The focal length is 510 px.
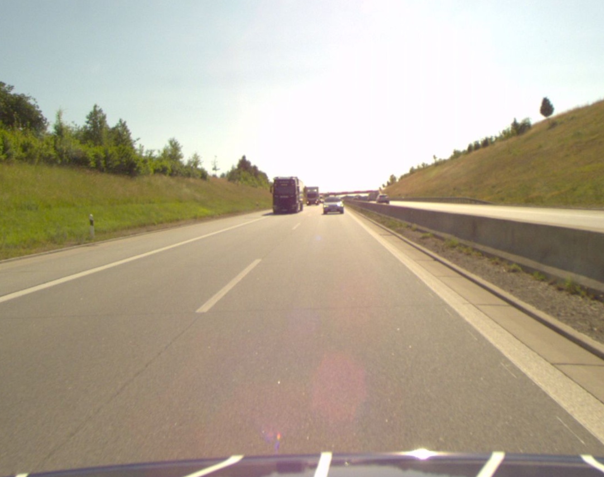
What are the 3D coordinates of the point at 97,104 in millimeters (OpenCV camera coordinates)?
(-18134, -12093, 45523)

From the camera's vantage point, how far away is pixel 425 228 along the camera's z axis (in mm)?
18015

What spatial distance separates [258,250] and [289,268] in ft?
15.0

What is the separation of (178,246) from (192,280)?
8223 millimetres

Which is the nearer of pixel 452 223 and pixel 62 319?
pixel 62 319

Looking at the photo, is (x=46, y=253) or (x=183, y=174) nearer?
(x=46, y=253)

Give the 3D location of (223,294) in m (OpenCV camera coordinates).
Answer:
(-1.37, 0.95, 9.16)

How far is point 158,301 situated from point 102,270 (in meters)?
4.88

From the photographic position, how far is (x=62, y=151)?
37.5 m

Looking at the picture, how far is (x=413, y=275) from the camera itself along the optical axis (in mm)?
10203

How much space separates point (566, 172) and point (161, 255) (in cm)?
4278

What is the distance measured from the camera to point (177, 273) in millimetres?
11925

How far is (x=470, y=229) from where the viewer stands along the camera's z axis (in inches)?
492

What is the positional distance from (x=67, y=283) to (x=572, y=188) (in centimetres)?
4063

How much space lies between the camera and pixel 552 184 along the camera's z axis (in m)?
45.9

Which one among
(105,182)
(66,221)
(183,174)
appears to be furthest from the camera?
(183,174)

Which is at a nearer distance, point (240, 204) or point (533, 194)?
point (533, 194)

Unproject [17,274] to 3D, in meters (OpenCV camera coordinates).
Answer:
(-7.03, 0.84, 13.10)

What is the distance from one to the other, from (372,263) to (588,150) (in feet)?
161

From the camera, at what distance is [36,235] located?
20198 mm

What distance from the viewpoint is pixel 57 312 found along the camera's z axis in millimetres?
8262

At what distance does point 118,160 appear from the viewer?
44.0 meters

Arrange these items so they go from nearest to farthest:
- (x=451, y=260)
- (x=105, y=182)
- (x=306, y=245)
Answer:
(x=451, y=260), (x=306, y=245), (x=105, y=182)
